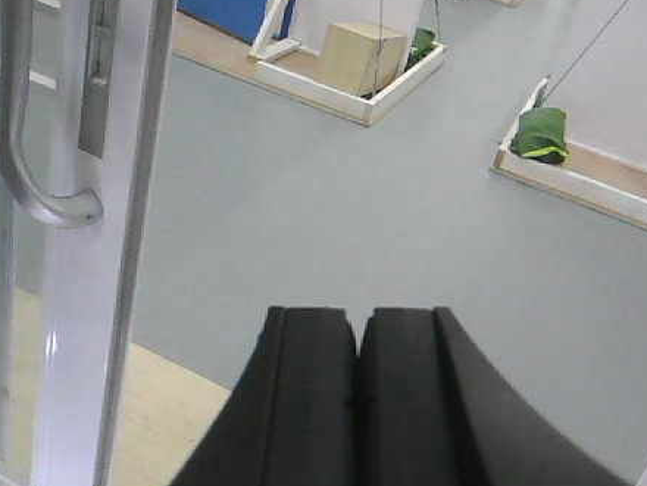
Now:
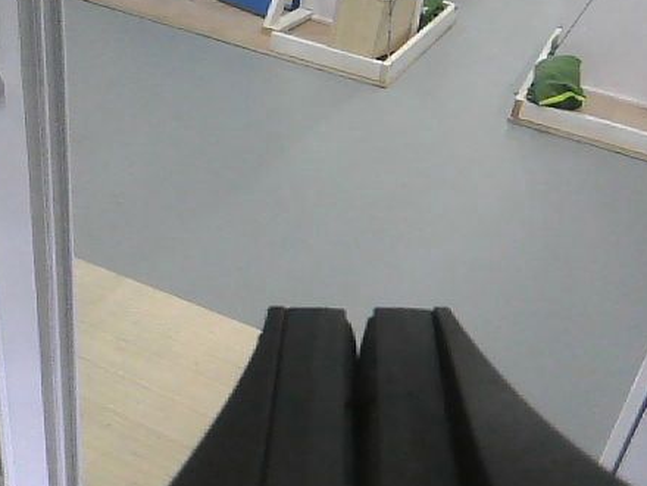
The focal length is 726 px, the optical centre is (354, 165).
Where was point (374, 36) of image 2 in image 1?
[361, 73]
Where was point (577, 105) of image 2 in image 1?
[559, 160]
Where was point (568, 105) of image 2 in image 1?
[551, 159]
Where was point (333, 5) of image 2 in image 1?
[321, 39]
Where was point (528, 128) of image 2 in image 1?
[510, 180]
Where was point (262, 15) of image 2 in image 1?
[249, 42]
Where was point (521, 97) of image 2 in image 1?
[504, 148]
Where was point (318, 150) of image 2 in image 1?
[295, 189]
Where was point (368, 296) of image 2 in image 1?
hidden
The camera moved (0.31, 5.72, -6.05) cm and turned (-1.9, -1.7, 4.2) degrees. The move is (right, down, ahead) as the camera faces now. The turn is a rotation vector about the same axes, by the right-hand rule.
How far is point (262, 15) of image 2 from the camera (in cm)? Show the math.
Match in image 1: (249, 42)
Lens distortion: small
With the camera's turn undone = (249, 42) rotated by (1.9, 1.7, -4.2) degrees = (261, 25)
Shift in y = 25 - 15 = 10 px
Pixels from centre = 25 - 165 = -140 px
Depth = (focal length * move down - pixels from centre * move ahead) / shift = (726 * 5.72 - (-140) * (-6.05)) / 10 = (4152.72 - 847) / 10 = 3305.72 / 10 = 330.6 cm
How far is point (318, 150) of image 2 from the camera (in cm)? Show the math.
Match in image 1: (295, 189)
Lens distortion: small
With the camera's turn undone = (295, 189) rotated by (1.9, 1.7, -4.2) degrees = (318, 168)
Shift in y = 168 - 150 = 18 px
Pixels from centre = 168 - 165 = 3 px
Depth = (focal length * move down - pixels from centre * move ahead) / shift = (726 * 5.72 - 3 * (-6.05)) / 18 = (4152.72 - (-18.15)) / 18 = 4170.87 / 18 = 231.7 cm
